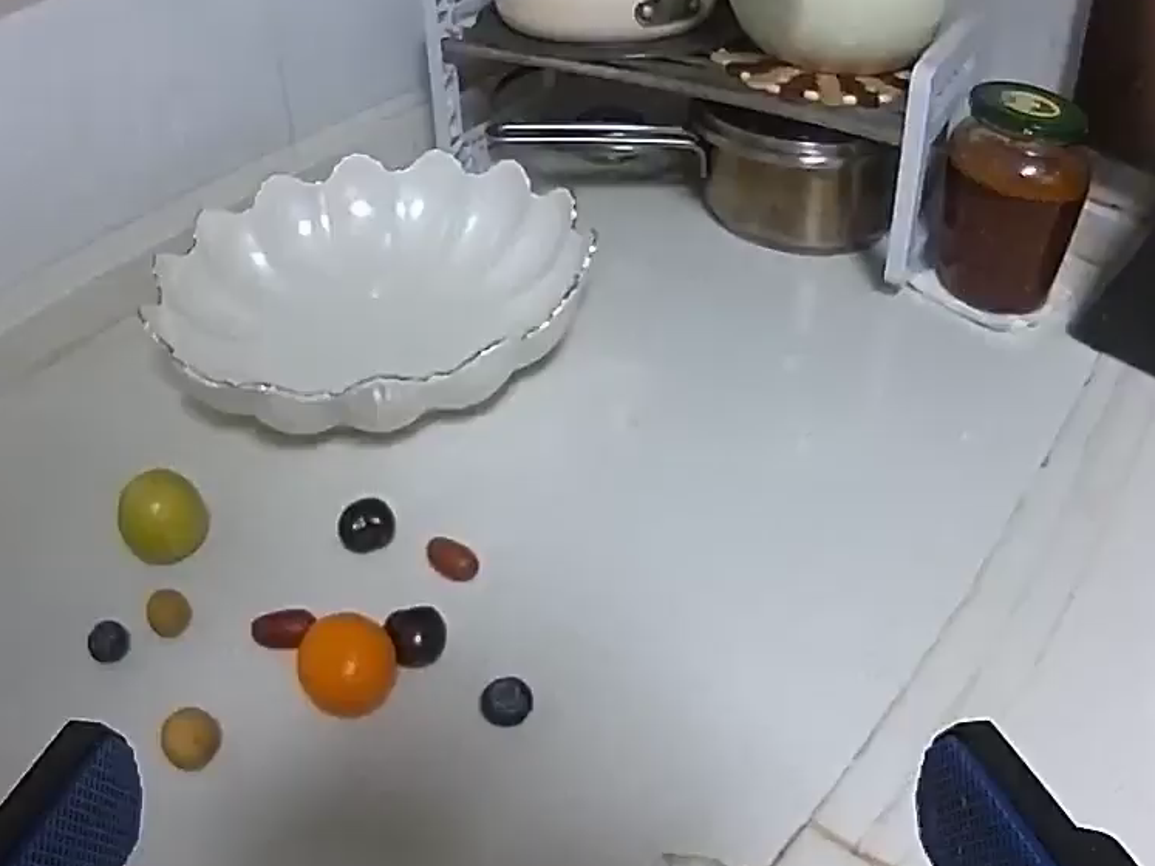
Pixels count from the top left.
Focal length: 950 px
**Determine whether the orange fruit at (347, 661) is wider than 10cm.**
No.

**Now find how far the green fruit at (158, 506) is from the orange fruit at (347, 661). Answer in cm. No need to be exact. Tell me briefly.**
15cm

**Compute the depth of the orange fruit at (347, 661) in camera coordinates. Answer in cm. No need to be exact. Answer in a sentence.**
It's about 39cm away.

**Depth of the green fruit at (158, 506) from the viewer (cm)? No need to be exact. Answer in a sentence.**
It's 46cm away.

